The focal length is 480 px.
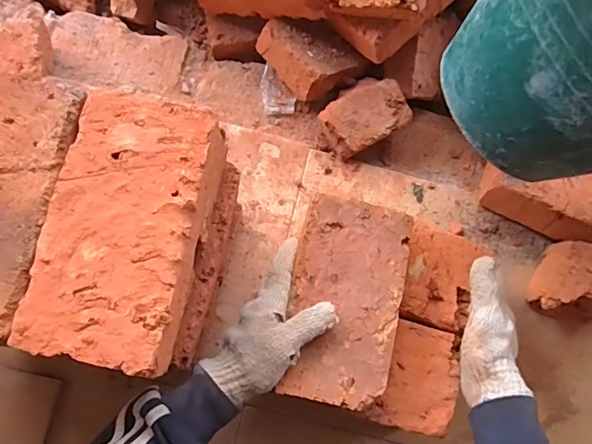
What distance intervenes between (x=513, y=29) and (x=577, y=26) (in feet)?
0.166

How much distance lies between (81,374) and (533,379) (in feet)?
1.764

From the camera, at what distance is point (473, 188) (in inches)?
25.62

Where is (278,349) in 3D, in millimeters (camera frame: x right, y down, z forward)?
(-15, 108, 408)

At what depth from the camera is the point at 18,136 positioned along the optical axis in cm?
34.0

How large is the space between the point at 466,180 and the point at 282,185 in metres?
0.248

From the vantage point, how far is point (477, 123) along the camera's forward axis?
1.407ft

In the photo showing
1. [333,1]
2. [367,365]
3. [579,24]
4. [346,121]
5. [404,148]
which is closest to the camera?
[579,24]

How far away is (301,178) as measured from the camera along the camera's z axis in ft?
2.040

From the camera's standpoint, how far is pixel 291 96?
0.639 meters

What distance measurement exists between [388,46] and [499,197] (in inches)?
9.03

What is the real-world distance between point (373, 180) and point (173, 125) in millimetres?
339

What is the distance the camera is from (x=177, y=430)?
0.389 metres

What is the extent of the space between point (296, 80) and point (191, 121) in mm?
290

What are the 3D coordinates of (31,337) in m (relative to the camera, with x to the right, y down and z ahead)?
(-0.176, 0.077, 0.311)

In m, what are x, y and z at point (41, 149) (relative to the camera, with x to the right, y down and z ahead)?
(-0.185, -0.052, 0.339)

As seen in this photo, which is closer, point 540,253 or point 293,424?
point 293,424

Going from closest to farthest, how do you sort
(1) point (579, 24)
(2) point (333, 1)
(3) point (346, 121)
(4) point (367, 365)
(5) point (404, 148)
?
(1) point (579, 24), (4) point (367, 365), (2) point (333, 1), (3) point (346, 121), (5) point (404, 148)

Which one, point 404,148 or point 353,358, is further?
point 404,148

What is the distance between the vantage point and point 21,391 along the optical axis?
51.4 centimetres

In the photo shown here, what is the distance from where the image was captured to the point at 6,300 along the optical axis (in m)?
0.317

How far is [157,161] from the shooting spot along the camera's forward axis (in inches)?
13.60

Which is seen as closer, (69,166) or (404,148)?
(69,166)
